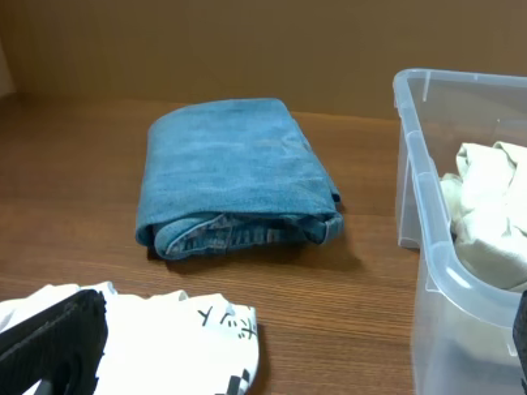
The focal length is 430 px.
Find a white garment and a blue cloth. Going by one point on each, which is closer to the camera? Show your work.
White garment: at (180, 348), depth ~ 24.3 cm
Blue cloth: at (239, 188), depth ~ 35.8 cm
Comparison: 24.3 < 35.8
Closer to the camera: white garment
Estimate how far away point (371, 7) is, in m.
0.542
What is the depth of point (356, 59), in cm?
57.7
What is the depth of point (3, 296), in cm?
30.5
